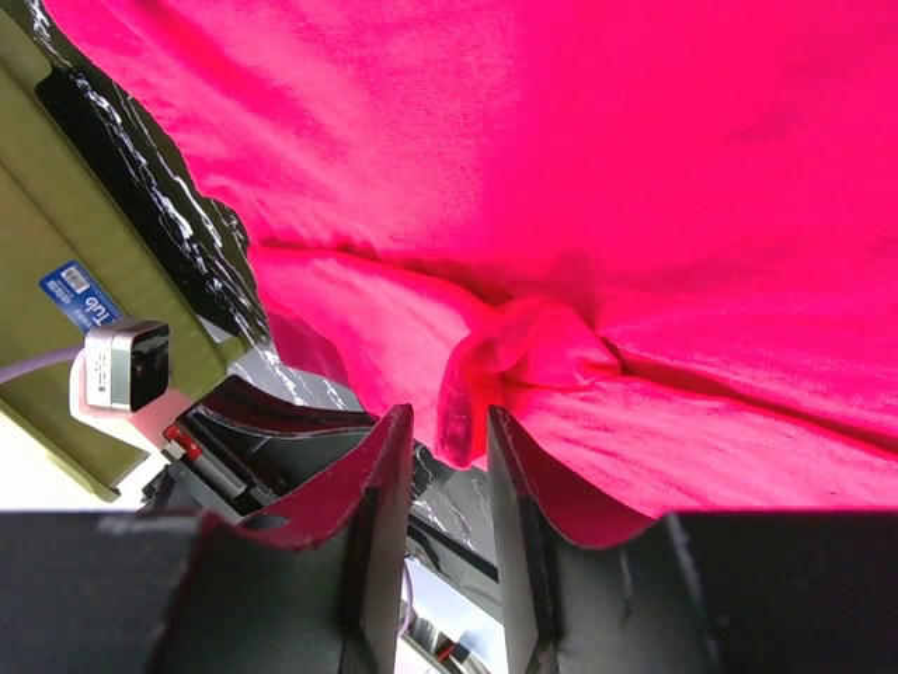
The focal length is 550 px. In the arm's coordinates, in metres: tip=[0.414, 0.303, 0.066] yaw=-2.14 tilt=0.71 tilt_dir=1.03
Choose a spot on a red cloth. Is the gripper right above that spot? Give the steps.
Red cloth: pixel (606, 218)
Going straight down, the gripper lands at: (520, 341)
Error right in the image ≈ 0.011 m
Error up in the image ≈ 0.043 m
Image right, in the arm's axes = (cos(yaw), sin(yaw)) = (cos(-2.14), sin(-2.14)) = (-0.539, -0.842)
Image up, in the arm's axes = (-sin(yaw), cos(yaw)) = (0.842, -0.539)
Move = error right × image right + error up × image up = 0.011 × (-0.539, -0.842) + 0.043 × (0.842, -0.539) = (0.030, -0.032) m
New position = tip + move = (0.414, 0.303) + (0.030, -0.032) = (0.444, 0.271) m
Distance to move = √(0.030² + (-0.032)²) = 0.044 m
Lined up (within 0.02 m)? 0.044 ≥ 0.02, so no
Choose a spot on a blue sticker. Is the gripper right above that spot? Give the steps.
Blue sticker: pixel (70, 287)
Going straight down, the gripper lands at: (520, 341)
Error right in the image ≈ -0.331 m
Error up in the image ≈ -0.144 m, after correcting for the viewing angle (in raw pixels, the point is above the landing spot)
Image right, in the arm's axes = (cos(yaw), sin(yaw)) = (cos(-2.14), sin(-2.14)) = (-0.539, -0.842)
Image up, in the arm's axes = (-sin(yaw), cos(yaw)) = (0.842, -0.539)
Move = error right × image right + error up × image up = -0.331 × (-0.539, -0.842) + (-0.144) × (0.842, -0.539) = (0.057, 0.356) m
New position = tip + move = (0.414, 0.303) + (0.057, 0.356) = (0.471, 0.659) m
Distance to move = √(0.057² + 0.356²) = 0.361 m
Lined up (within 0.02 m)? 0.361 ≥ 0.02, so no
